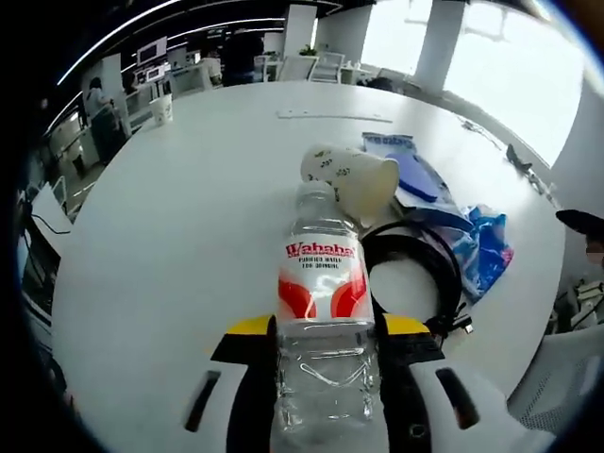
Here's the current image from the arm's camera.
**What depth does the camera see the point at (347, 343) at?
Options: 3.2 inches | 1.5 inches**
3.2 inches

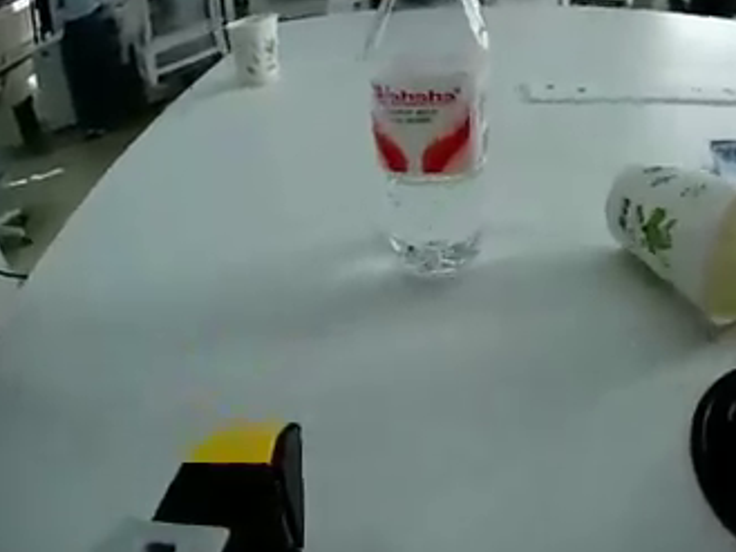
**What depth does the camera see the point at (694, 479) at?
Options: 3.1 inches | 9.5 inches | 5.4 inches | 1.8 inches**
5.4 inches

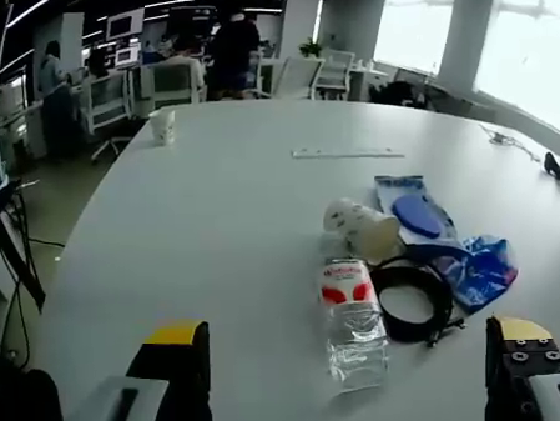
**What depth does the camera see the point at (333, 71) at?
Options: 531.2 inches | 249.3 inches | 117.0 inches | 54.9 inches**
117.0 inches

